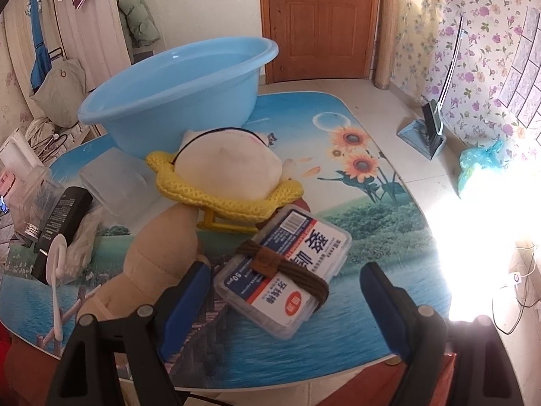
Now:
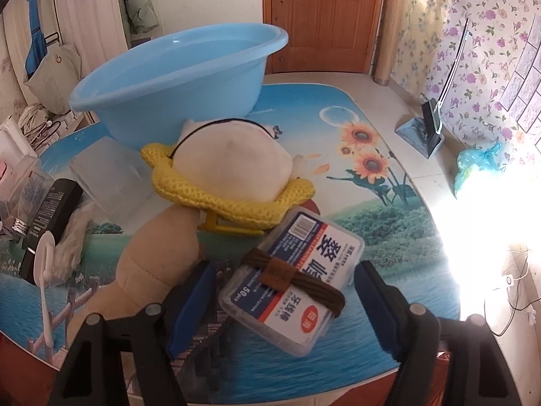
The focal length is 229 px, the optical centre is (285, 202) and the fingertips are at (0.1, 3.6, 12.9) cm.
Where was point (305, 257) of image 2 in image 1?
[293, 249]
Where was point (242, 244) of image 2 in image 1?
[237, 239]
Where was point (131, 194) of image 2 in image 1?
[137, 198]
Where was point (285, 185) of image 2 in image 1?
[276, 186]
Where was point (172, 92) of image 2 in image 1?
[172, 106]
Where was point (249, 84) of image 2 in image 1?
[243, 96]
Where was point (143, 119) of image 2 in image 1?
[146, 131]
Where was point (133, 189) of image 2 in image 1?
[139, 193]
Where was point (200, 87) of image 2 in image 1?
[197, 100]
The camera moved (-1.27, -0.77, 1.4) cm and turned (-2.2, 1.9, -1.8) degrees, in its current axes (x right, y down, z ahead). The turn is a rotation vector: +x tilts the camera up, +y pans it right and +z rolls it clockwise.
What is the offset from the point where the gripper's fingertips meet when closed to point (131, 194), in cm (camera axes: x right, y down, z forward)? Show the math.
Match in image 1: (137, 198)
Lens distortion: large, but it has little effect on this depth
With the camera's turn undone = (137, 198) rotated by (2.2, -1.9, 1.8) degrees = (126, 184)
Parallax in y = 184 - 194 = -10 px
Pixels from centre = 184 - 202 = -18 px
Depth = (focal length × move down - pixels from centre × move ahead) / parallax = (229 × (-0.77) - (-18) × 1.4) / (-10) = (-176.33 - (-25.2)) / (-10) = -151.13 / (-10) = 15.1 cm
Right of the camera ≈ -12.2 cm
Down from the camera ≈ -0.6 cm
From the fingertips = (right, down, depth) - fingertips = (-12.2, -0.6, 15.1) - (0.1, 3.6, 12.9) = (-12.3, -4.2, 2.2) cm
Between the fingers? no
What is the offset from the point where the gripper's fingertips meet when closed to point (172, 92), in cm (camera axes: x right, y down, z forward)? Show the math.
Match in image 1: (172, 106)
Lens distortion: too large to triangulate
Depth ≈ 14.3 cm
Right of the camera ≈ -8.5 cm
Down from the camera ≈ -8.2 cm
From the fingertips = (right, down, depth) - fingertips = (-8.5, -8.2, 14.3) - (0.1, 3.6, 12.9) = (-8.6, -11.8, 1.4) cm
Between the fingers? no
